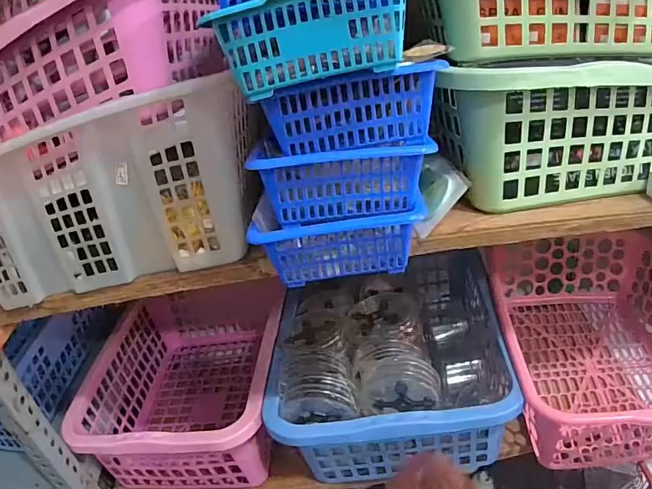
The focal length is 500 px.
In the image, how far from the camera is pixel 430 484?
0.38m

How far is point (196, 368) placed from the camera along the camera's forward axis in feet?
2.90

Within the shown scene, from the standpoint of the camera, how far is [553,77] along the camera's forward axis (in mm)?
346

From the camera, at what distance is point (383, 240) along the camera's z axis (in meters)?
0.36

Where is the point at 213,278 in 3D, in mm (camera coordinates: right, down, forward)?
(-105, 29, 448)

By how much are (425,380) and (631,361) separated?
16.38 inches

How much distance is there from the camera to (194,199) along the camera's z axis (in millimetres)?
412

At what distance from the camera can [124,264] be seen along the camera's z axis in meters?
0.43

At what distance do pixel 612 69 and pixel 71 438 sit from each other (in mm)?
744

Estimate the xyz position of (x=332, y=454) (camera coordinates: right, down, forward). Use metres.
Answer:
(-0.001, 0.261, 0.581)

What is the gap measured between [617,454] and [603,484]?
7.85 inches

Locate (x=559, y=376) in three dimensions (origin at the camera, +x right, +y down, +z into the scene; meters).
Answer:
(0.351, 0.201, 0.670)

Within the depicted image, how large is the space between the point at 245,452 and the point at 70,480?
256 mm

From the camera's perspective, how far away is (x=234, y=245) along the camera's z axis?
0.43m

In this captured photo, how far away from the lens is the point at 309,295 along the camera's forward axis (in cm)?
79.1

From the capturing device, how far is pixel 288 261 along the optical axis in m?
0.37
